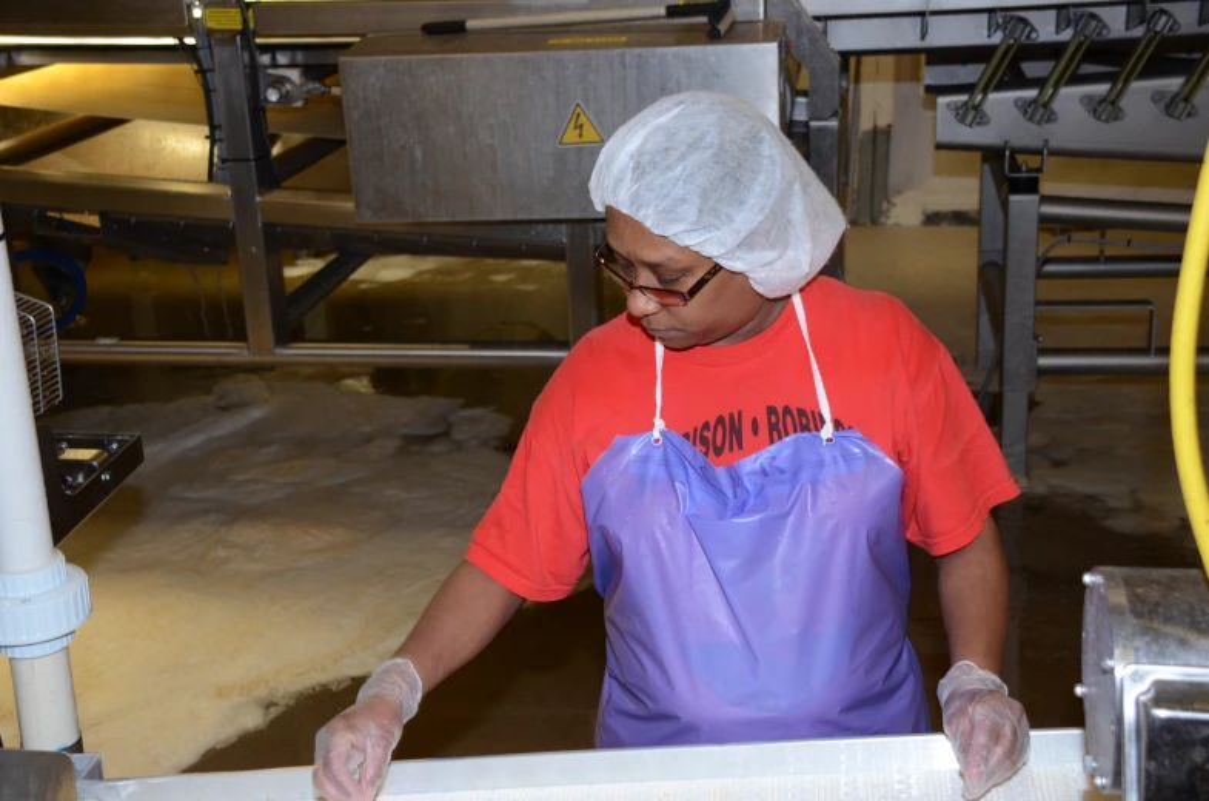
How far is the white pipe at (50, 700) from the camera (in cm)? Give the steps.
Opposite edges: (38, 656), (53, 750)
True size ≈ 7.5 cm
Apparent size = √((53 - 38)² + (750 - 656)²) = 95 px
Focal length ≈ 1280 px
Depth = focal length · true size / apparent size = 1280 · 7.5 / 95 = 101.1 cm
